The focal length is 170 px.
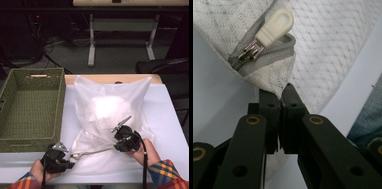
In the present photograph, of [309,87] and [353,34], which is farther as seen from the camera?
[353,34]

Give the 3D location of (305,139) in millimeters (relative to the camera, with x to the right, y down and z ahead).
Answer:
(7, 18, 70)

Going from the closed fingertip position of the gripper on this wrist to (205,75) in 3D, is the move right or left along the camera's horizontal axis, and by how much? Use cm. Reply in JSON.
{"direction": "left", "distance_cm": 4.7}

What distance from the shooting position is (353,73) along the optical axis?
0.154 meters

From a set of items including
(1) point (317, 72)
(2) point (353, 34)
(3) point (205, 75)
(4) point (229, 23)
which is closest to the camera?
(4) point (229, 23)

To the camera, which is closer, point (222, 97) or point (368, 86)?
point (222, 97)

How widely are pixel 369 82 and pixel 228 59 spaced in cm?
12.6

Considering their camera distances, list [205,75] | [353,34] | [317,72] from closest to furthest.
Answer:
[205,75] < [317,72] < [353,34]

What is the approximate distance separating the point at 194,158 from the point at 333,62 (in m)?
0.117

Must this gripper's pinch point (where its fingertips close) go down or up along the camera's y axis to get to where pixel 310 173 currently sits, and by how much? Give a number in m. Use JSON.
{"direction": "down", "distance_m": 0.030}

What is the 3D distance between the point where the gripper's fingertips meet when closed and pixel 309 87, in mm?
23

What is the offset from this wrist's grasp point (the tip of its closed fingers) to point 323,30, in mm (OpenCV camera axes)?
(35, -54, 31)

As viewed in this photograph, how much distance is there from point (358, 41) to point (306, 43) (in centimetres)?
4.7

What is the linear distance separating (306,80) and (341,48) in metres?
0.046

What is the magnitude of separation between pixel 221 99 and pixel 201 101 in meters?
0.012

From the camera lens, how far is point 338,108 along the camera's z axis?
14.1 centimetres

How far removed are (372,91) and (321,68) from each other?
0.496 ft

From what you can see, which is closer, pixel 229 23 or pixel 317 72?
pixel 229 23

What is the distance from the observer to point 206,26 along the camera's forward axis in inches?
3.39

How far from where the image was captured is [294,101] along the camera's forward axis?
8.5 centimetres

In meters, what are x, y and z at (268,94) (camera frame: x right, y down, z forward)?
(-0.010, 0.000, 0.090)

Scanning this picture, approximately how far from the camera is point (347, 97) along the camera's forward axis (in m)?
0.147

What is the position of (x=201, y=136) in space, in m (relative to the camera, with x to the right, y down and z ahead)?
(-0.052, 0.026, 0.097)

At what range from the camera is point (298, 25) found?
0.126 meters

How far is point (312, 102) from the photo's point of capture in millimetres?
118

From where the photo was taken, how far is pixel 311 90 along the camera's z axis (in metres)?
0.119

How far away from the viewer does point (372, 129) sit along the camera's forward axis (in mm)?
249
